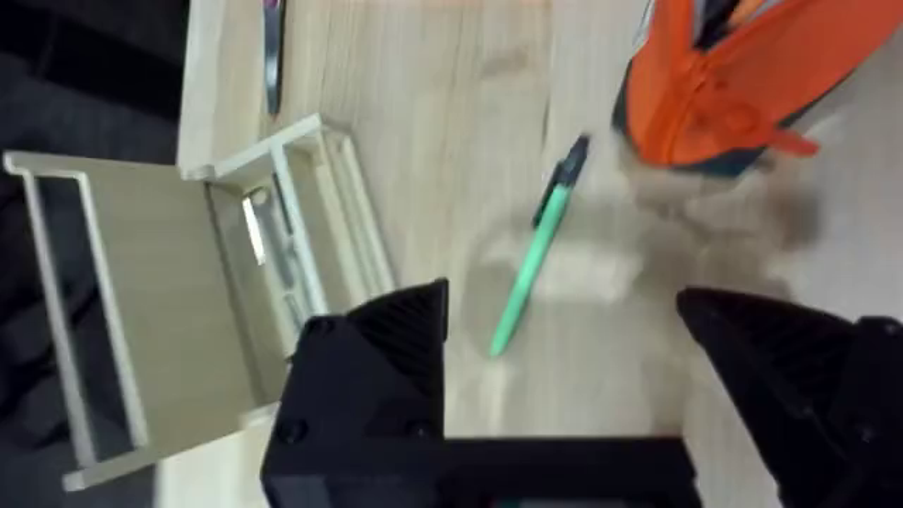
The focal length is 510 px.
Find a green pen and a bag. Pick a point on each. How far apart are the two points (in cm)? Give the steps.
Green pen: at (535, 250), depth ≈ 31.6 cm
Bag: at (720, 78), depth ≈ 21.5 cm
Gap in the image plane ≈ 9.2 cm
Depth gap = 31.6 - 21.5 = 10.1 cm
Straight-line distance = √(gap in the image plane² + depth gap²) = √(9.2² + 10.1²) = 13.7 cm
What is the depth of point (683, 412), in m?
0.289
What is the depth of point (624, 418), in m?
0.301
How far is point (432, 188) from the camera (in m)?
0.352
